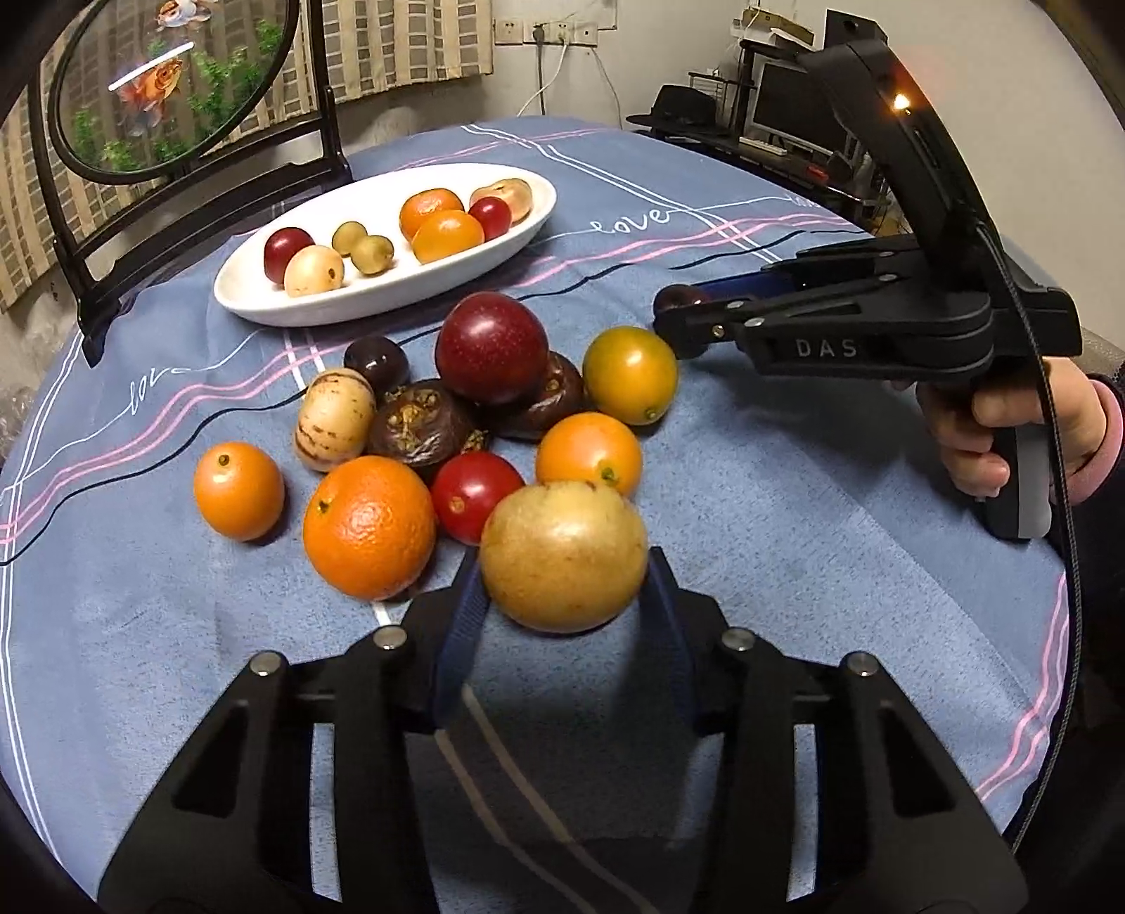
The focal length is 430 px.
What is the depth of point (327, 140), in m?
0.34
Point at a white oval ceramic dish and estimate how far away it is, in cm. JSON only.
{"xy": [373, 201], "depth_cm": 32.3}
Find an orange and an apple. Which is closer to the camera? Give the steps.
Orange: pixel (369, 519), depth ≈ 11.0 cm
Apple: pixel (490, 350), depth ≈ 13.4 cm
Depths: 11.0 < 13.4
Closer: orange
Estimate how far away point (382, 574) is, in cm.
11.0
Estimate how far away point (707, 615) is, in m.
0.08
